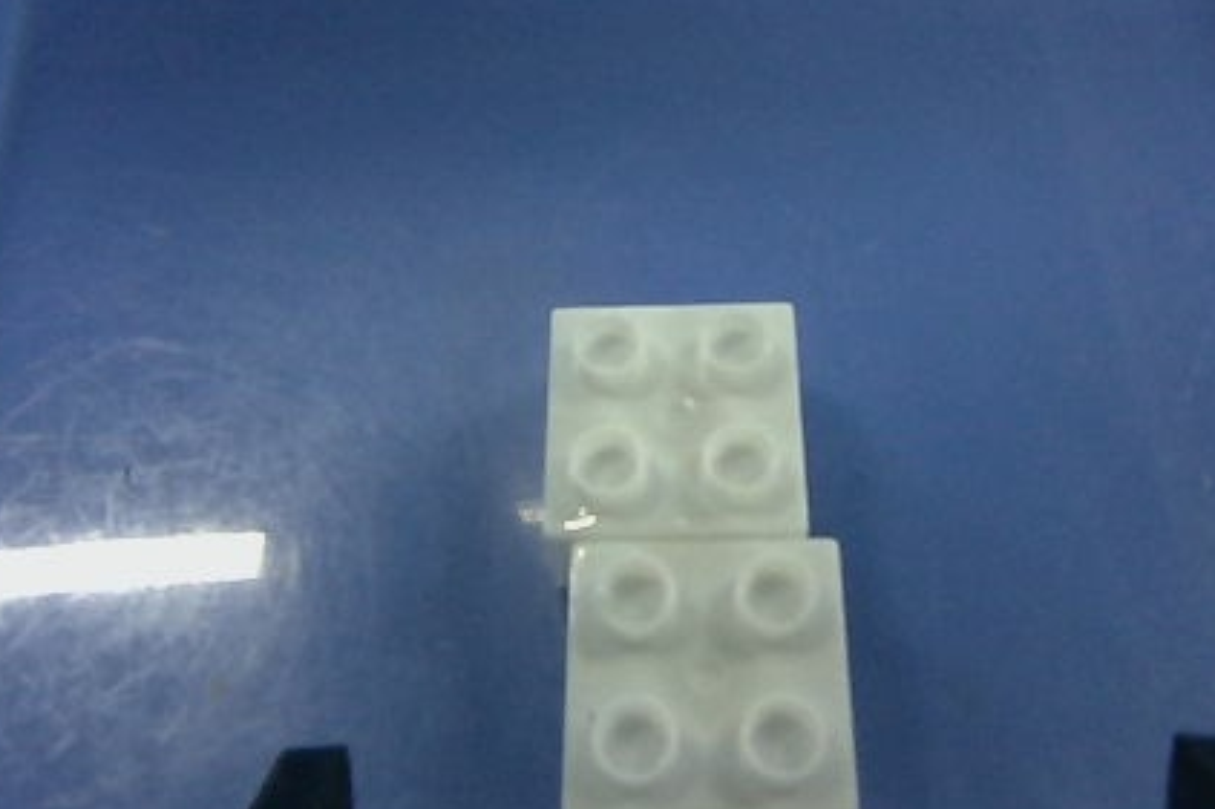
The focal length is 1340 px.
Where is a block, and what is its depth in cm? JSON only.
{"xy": [709, 701], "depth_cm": 15.1}
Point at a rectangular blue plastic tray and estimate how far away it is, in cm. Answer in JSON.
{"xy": [1055, 1], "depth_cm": 22.9}
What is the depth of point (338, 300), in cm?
20.2
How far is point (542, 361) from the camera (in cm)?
19.6
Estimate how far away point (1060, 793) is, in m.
0.163
